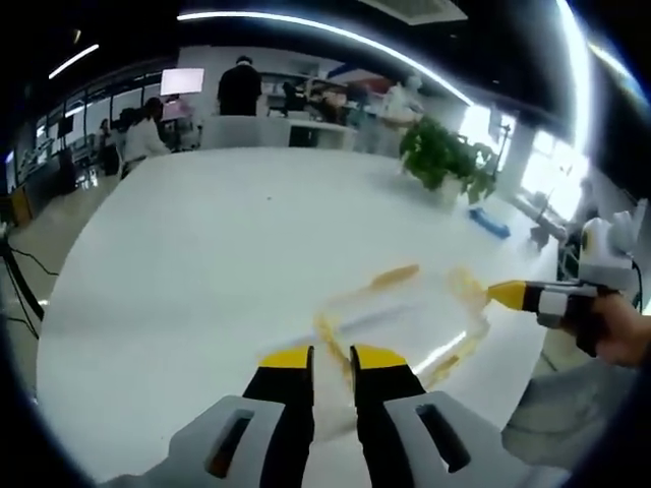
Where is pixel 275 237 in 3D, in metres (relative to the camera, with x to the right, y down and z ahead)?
(-0.107, -0.017, 0.399)

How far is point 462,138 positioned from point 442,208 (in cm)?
26.8

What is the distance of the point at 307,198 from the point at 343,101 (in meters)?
4.571

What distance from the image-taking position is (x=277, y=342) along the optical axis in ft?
0.737

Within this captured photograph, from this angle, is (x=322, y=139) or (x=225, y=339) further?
(x=322, y=139)

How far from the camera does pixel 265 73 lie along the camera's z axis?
130.61 inches

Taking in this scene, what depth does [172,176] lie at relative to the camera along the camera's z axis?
56.5cm

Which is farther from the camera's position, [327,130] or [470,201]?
[327,130]

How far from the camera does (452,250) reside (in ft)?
1.529

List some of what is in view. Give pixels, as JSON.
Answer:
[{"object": "clear container", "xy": [402, 320]}]

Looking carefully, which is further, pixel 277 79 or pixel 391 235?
pixel 277 79

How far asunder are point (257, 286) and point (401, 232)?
0.352 metres

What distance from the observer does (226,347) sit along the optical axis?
20.4cm

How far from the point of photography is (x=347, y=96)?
3.904m

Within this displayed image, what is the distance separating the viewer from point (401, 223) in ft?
1.775

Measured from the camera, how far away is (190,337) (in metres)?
0.199

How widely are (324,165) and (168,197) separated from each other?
62.1cm

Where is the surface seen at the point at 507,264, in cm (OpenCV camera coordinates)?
(49.9, 5.2, 46.4)
